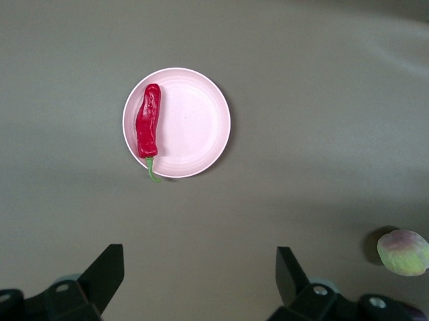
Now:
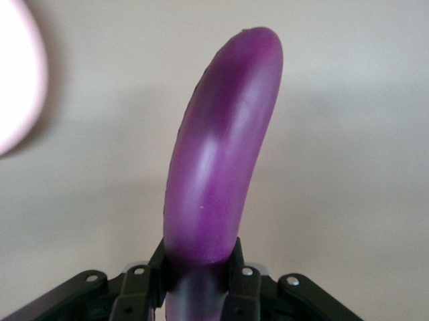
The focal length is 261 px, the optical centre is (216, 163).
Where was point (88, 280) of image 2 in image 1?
on the gripper
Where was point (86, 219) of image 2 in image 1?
[220, 224]
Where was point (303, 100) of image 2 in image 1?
[365, 187]
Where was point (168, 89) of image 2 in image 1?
[288, 164]
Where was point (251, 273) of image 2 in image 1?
on the gripper
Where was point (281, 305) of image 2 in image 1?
on the gripper
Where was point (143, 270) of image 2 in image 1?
on the gripper
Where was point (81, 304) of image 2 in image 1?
on the gripper
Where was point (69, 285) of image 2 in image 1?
on the gripper
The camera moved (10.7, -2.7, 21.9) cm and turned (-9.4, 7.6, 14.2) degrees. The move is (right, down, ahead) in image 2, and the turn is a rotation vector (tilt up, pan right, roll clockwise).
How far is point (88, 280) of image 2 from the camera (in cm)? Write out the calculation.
Same point in image 1: it moves with the camera, so can't triangulate
Depth by eye ≈ 10.7 cm
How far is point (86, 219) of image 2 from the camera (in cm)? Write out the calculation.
Same point in image 1: (220, 224)
Lens distortion: small
Corrected for the turn = (220, 224) rotated by (9.4, -7.6, -14.2) degrees = (195, 182)
Shift in x = 195 - 86 = 109 px
Pixels from centre = 195 - 216 = -21 px
Depth = (focal length × move right - pixels from centre × move ahead) / shift = (261 × 10.7 - (-21) × 21.9) / 109 = (2792.7 - (-459.9)) / 109 = 3252.6 / 109 = 29.8 cm
